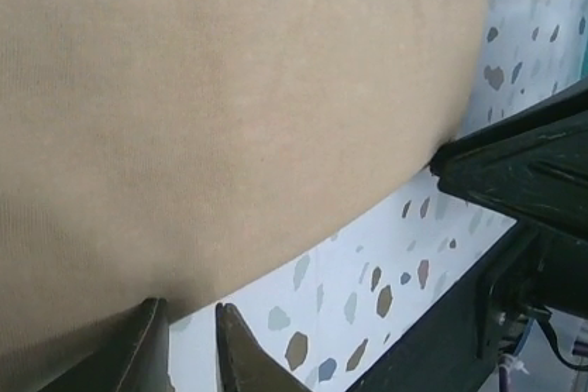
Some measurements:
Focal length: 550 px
What is the projected distance from the fingertips to the tan-beige cloth t-shirt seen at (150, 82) along the approach direction? Answer in metres.
Answer:
The axial distance from the jaws to the tan-beige cloth t-shirt is 0.03 m.
Verify: TCP axis passes within 0.02 m of the tan-beige cloth t-shirt. Reply YES or NO.
Answer:
NO
